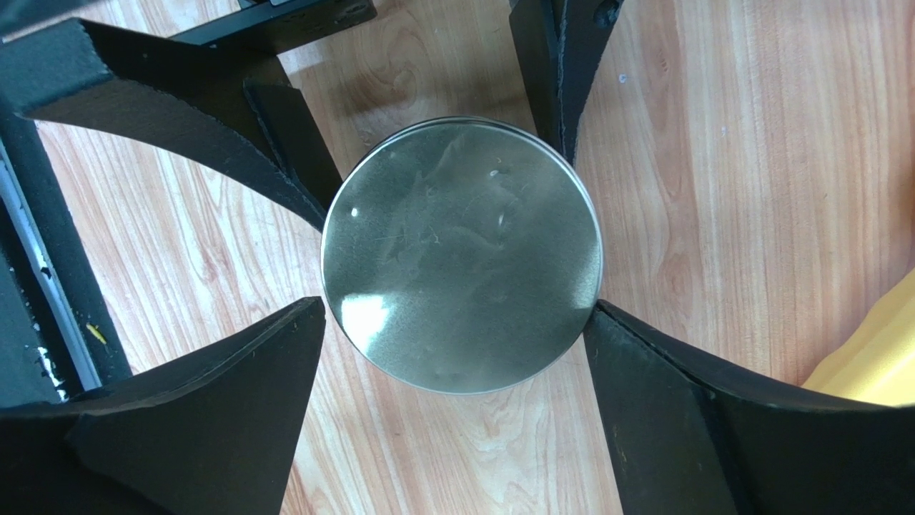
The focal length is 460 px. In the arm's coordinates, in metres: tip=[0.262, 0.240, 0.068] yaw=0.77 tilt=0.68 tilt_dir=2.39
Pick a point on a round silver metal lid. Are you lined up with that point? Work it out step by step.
Round silver metal lid: at (462, 252)
Going straight down, the gripper lands at: (449, 309)
Error right in the image ≈ 0.005 m
Error up in the image ≈ 0.021 m
Image right, in the arm's axes = (cos(yaw), sin(yaw)) = (cos(0.77), sin(0.77)) = (0.718, 0.696)
Image up, in the arm's axes = (-sin(yaw), cos(yaw)) = (-0.696, 0.718)
Move = error right × image right + error up × image up = 0.005 × (0.718, 0.696) + 0.021 × (-0.696, 0.718) = (-0.011, 0.019) m
New position = tip + move = (0.262, 0.240) + (-0.011, 0.019) = (0.251, 0.259) m
Distance to move = √((-0.011)² + 0.019²) = 0.022 m
Lined up (within 0.02 m)? 0.022 ≥ 0.02, so no
